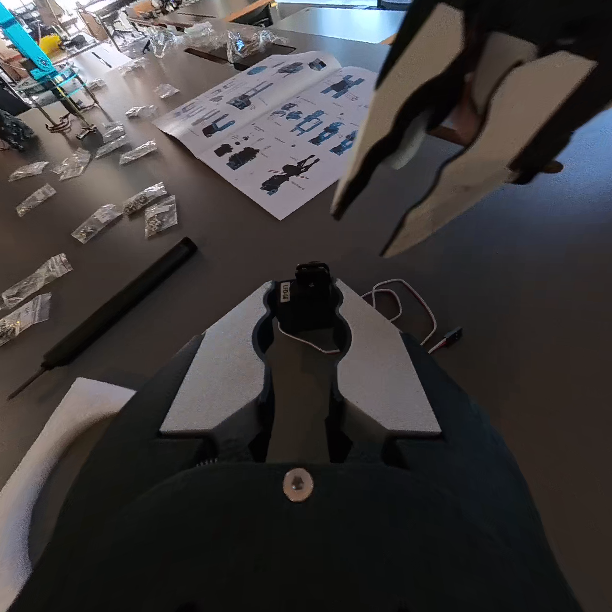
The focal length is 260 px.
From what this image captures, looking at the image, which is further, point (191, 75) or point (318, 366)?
point (191, 75)

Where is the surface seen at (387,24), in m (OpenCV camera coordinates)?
(0.498, -1.719, 1.569)

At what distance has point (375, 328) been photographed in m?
0.10

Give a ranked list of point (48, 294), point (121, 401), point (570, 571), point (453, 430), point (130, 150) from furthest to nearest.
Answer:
1. point (130, 150)
2. point (48, 294)
3. point (121, 401)
4. point (570, 571)
5. point (453, 430)

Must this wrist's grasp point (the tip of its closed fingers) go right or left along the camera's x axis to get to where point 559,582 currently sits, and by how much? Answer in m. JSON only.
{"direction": "right", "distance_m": 0.042}

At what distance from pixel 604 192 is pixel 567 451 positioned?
0.20m

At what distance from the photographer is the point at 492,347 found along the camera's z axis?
16.0 cm

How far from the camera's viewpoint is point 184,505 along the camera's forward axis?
4.7 cm

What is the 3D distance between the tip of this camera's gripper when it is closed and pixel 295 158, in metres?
0.23

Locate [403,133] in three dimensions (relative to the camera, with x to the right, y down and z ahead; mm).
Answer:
(53, -95, 141)

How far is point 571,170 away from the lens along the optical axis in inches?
8.62

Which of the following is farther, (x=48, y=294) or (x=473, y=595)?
(x=48, y=294)

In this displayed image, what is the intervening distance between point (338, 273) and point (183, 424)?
6.63 inches

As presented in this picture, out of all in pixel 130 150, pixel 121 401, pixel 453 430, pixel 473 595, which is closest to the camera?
pixel 473 595

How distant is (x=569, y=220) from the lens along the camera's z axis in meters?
0.20

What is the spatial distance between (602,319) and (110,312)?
357mm

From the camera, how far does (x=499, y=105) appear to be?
11.0cm

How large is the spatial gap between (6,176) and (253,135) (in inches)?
19.34

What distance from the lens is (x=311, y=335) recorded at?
188mm

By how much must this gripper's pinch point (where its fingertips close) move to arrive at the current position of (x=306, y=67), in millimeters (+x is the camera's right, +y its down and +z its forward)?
(2, -372, 263)

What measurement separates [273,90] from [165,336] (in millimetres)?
412

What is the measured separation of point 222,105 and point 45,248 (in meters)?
0.33

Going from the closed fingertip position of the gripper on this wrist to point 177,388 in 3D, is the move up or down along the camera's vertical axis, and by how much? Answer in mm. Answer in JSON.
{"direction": "down", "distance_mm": 38}

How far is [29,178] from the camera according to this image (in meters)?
0.45

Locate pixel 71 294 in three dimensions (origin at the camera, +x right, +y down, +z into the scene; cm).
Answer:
(-24.2, -1.2, 26.5)

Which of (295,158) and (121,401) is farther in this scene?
(295,158)

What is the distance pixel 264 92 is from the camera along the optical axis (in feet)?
1.32
